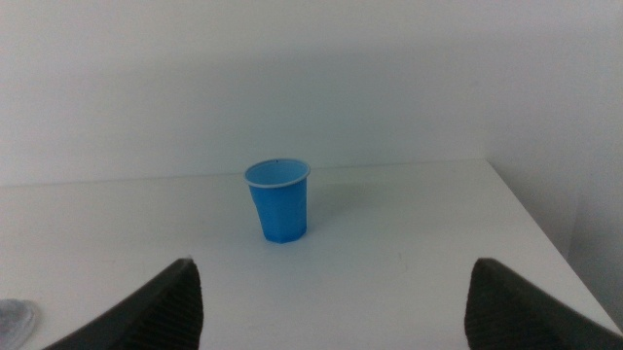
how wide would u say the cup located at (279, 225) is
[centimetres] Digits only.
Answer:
5.6
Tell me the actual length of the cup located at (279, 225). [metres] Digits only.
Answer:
0.094
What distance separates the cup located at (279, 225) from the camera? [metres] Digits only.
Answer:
0.469
